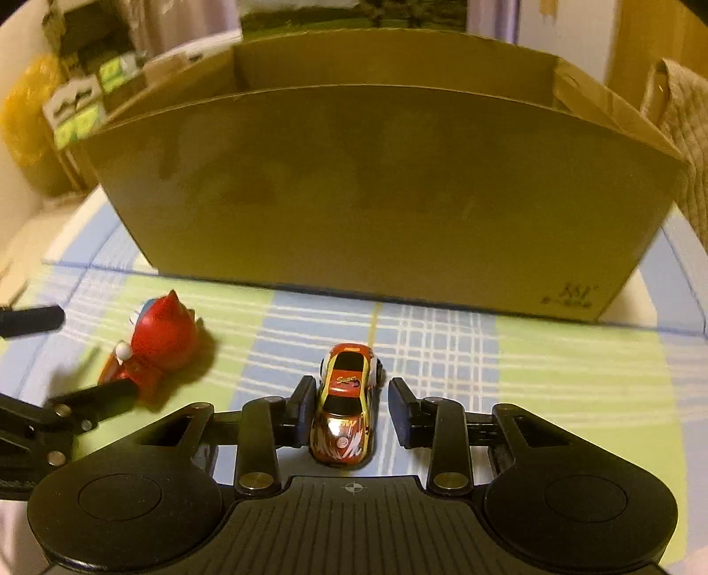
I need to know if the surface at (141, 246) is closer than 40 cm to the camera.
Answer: yes
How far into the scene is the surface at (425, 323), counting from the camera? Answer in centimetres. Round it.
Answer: 20 cm
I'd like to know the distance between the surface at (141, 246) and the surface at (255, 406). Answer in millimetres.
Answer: 193 mm
